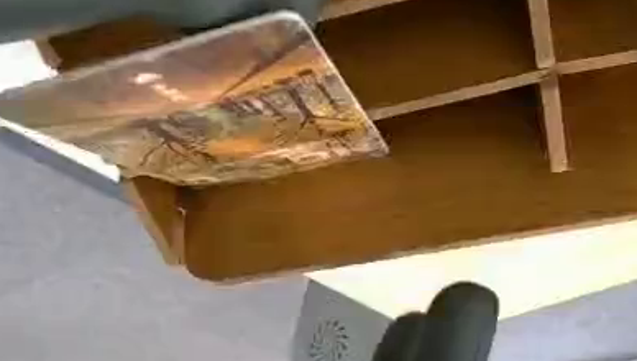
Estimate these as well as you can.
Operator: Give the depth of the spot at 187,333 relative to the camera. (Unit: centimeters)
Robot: approx. 255.5cm
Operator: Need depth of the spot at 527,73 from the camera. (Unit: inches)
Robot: approx. 6.7in
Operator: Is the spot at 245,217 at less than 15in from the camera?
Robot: yes
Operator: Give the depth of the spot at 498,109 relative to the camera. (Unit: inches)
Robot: approx. 7.6in
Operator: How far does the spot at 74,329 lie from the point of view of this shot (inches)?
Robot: approx. 97.9in
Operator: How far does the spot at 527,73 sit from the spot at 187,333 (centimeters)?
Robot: approx. 251.3cm
